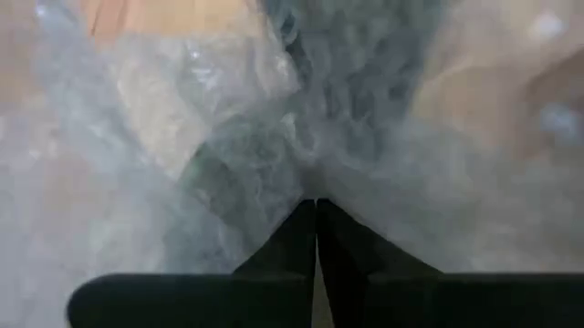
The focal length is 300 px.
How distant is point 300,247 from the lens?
6.7cm

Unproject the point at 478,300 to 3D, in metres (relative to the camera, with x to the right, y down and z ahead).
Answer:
(0.022, 0.016, 0.035)

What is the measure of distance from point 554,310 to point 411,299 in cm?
1.6

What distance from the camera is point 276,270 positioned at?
0.058 m

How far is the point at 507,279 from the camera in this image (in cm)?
3.5

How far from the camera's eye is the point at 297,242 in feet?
0.229

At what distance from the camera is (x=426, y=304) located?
38 millimetres

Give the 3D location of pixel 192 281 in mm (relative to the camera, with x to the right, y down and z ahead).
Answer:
(-11, 13, 34)

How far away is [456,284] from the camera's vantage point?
34 mm

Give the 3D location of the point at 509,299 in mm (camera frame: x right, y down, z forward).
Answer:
(26, 16, 35)

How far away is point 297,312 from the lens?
0.115 ft

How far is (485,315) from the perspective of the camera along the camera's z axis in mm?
35

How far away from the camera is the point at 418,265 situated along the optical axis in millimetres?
61

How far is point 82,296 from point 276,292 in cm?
2.3

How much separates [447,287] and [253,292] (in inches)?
0.89
